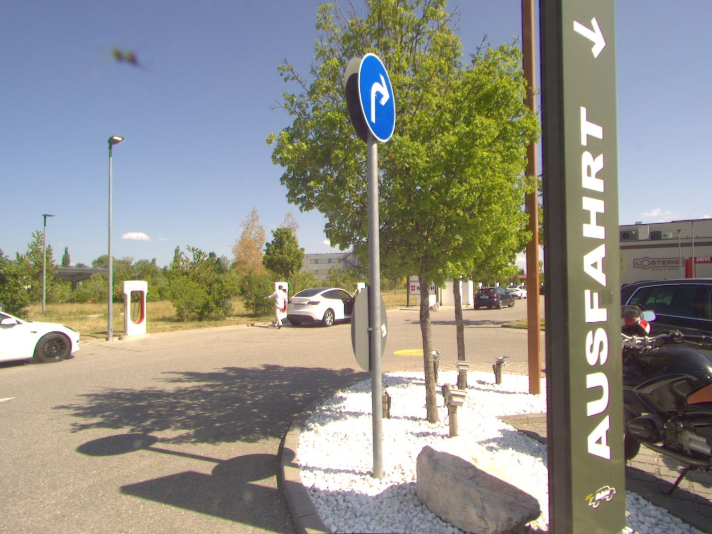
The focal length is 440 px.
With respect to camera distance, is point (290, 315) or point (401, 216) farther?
point (290, 315)

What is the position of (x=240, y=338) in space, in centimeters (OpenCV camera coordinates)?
(-375, 226, 1426)

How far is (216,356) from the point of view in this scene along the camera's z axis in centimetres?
1006

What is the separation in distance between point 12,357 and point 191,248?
36.4m

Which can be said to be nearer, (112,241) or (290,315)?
(112,241)

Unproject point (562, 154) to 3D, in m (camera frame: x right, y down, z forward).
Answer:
(0.99, -0.52, 2.09)

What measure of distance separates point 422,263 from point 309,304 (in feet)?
46.3

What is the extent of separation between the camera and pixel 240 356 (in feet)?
32.7

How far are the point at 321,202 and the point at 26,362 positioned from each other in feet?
31.5

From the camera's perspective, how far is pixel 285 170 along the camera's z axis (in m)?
4.24

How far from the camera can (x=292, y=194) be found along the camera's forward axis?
435 cm

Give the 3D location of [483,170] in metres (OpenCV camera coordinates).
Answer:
(1.04, -0.75, 3.53)

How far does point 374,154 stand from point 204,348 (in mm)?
10203

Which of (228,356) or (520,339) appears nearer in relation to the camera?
(228,356)

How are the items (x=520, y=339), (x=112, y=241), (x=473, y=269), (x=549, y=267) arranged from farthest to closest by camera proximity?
(x=112, y=241) > (x=520, y=339) > (x=473, y=269) > (x=549, y=267)

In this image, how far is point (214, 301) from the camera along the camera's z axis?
1965cm

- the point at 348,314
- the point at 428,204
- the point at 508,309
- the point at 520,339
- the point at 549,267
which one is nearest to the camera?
the point at 549,267

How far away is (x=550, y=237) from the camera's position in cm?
212

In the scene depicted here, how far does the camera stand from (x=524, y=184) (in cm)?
454

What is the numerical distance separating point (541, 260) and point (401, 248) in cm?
255

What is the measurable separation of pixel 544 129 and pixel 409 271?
6.93 ft

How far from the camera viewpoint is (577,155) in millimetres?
2083

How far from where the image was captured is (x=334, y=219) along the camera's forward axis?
4.61 meters
